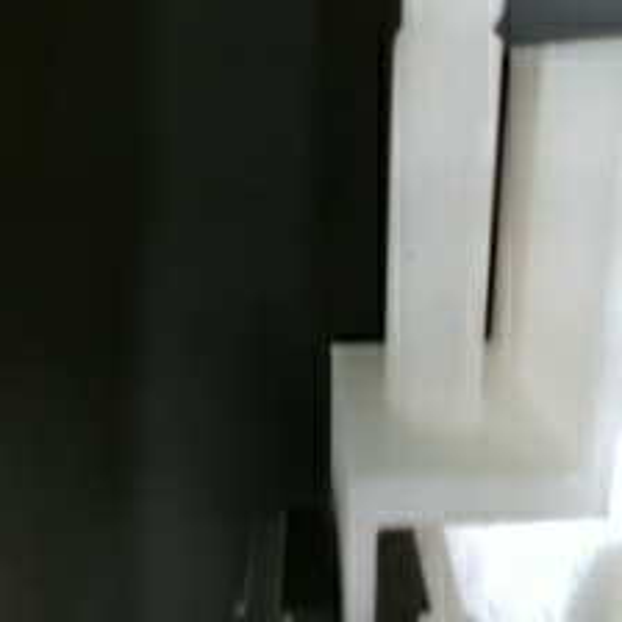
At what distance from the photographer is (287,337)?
0.279 ft

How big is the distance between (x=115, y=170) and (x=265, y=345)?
0.106ft

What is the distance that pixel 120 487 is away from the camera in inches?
3.50

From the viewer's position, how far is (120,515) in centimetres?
9.0

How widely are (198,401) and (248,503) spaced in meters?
0.016

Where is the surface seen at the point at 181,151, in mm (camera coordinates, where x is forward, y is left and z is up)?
(79, 24, 16)

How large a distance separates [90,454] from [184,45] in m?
0.049

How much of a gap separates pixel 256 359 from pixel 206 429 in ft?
0.043

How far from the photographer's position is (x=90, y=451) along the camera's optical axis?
0.087 meters

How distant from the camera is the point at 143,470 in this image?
0.088 metres

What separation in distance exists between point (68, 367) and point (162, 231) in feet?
0.080

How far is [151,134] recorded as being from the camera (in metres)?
0.078

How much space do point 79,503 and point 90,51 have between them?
0.050 metres

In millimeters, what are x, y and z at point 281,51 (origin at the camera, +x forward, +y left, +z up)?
(77, 6, 25)

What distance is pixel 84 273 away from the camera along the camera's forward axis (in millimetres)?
82

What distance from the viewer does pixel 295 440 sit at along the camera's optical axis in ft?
0.289

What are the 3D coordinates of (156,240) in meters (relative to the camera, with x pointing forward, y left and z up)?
(0.081, 0.029, 0.007)

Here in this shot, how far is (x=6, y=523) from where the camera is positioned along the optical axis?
0.292 feet
